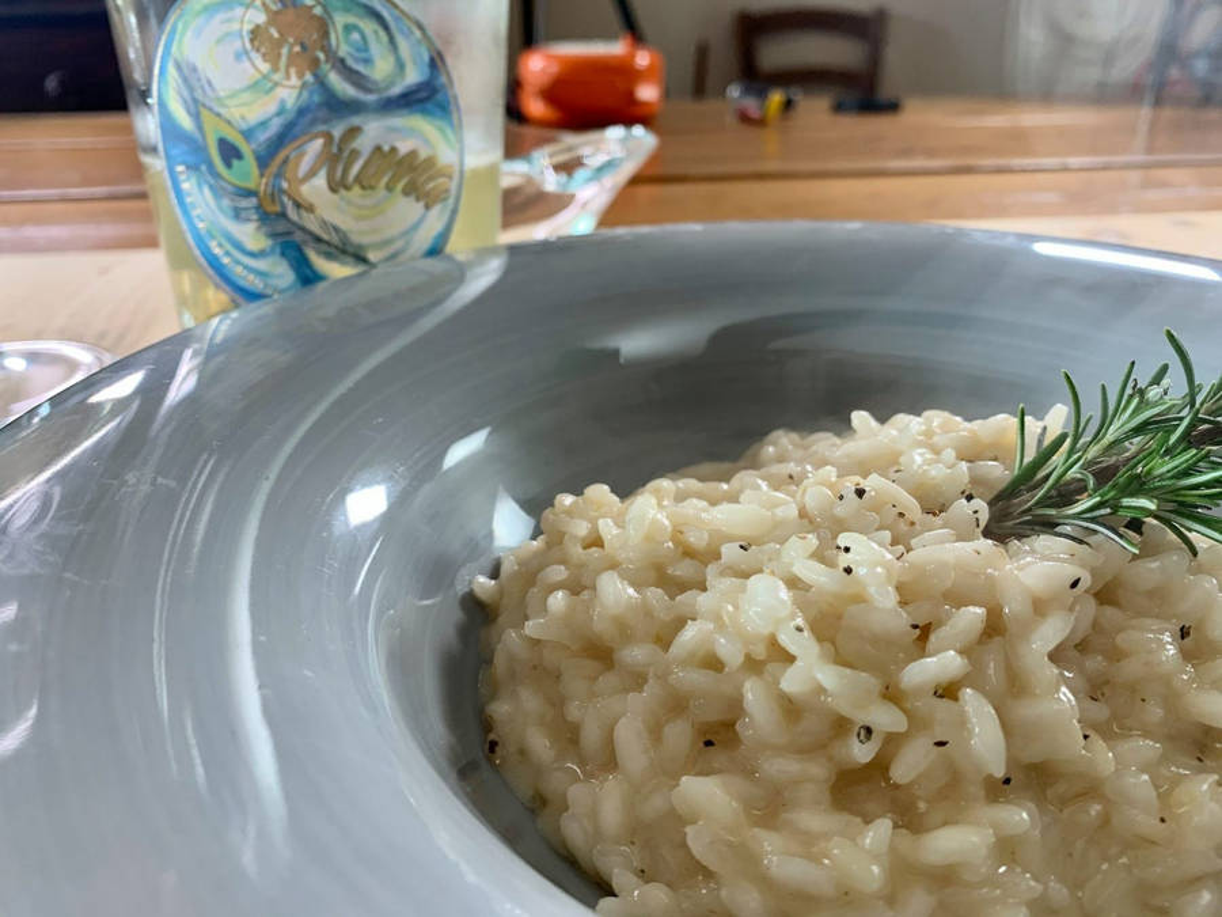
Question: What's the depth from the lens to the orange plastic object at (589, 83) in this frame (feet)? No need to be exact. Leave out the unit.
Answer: 7

